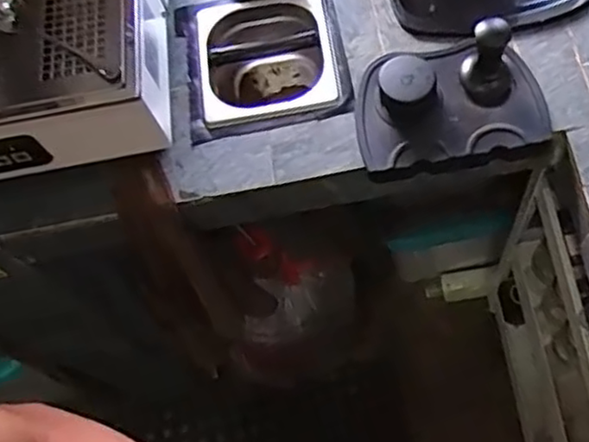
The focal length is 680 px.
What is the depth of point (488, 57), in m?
0.71
